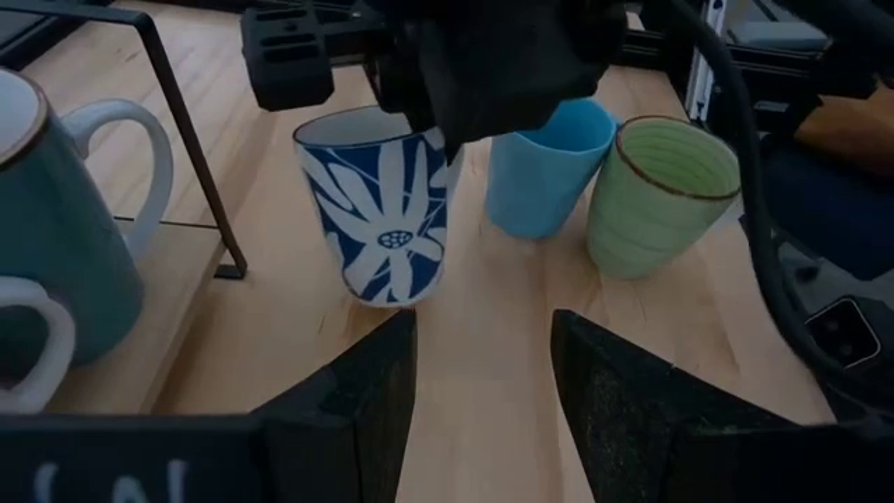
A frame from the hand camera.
Q: tcp to the teal-grey mug at pixel (70, 277) along the approach axis, how far
Measure in m. Use a full sentence.
A: The fingertips would draw even with the teal-grey mug at pixel (70, 277) after a forward move of 0.081 meters.
Q: Does the green mug at pixel (665, 190) lie left or right of the jaws? Use a full sentence.
A: In this image, the green mug at pixel (665, 190) sits on the gripper's right.
Q: Is the gripper going to be short of the blue mug at pixel (383, 176) even after moving 0.2 meters in the direction it points? Answer yes or no.
A: No.
Q: Please tell me if, in the camera image, the end effector must shift up or down to be aimed at the blue mug at pixel (383, 176). Use a full sentence.
A: Judging by the wrist camera, the tool tip reaches alignment with the blue mug at pixel (383, 176) by moving up.
Q: State the lateral offset of the blue mug at pixel (383, 176) with respect to the gripper tips. Measure in m. Use a full sentence.
A: With respect to the gripper tips, the lateral displacement of the blue mug at pixel (383, 176) is 0.045 meters left.
Q: Tell me the sideways offset of the teal-grey mug at pixel (70, 277) relative to the end effector. Measure in m. Use a full sentence.
A: The lateral shift required before the jaws line up with the teal-grey mug at pixel (70, 277) is 0.175 meters left.
